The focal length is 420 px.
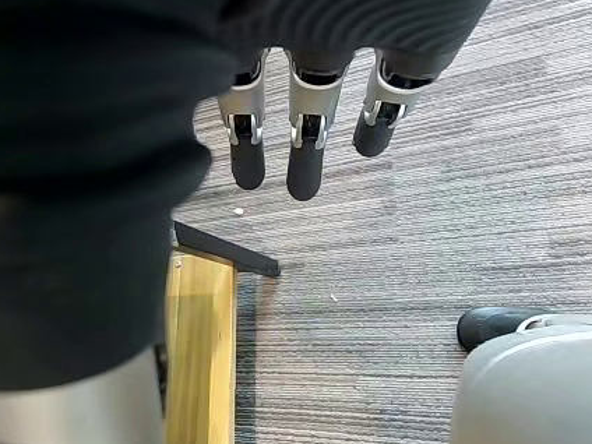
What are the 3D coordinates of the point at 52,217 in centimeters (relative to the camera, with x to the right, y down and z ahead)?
(-2.7, -0.1, 4.5)

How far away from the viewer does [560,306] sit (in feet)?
1.658

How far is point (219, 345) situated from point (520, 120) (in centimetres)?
48.4

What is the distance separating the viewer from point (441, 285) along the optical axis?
1.822 ft

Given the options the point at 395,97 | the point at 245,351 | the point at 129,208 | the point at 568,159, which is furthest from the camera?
the point at 245,351

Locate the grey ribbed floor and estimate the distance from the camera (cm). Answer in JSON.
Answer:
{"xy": [536, 130], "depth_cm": 54.9}

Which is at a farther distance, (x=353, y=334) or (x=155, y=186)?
(x=353, y=334)

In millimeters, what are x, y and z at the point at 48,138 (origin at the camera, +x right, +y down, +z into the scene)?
(-26, -9, 42)

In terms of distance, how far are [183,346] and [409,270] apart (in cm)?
31.1

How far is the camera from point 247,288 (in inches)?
25.96

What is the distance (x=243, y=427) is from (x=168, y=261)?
62.9cm

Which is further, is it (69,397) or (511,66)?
(511,66)

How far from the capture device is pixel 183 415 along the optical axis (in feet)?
1.732

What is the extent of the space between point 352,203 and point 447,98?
19.8cm

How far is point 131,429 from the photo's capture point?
0.060 meters

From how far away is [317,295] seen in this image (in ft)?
2.016

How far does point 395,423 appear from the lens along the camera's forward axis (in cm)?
54.6

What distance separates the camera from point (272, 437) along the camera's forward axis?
599 mm
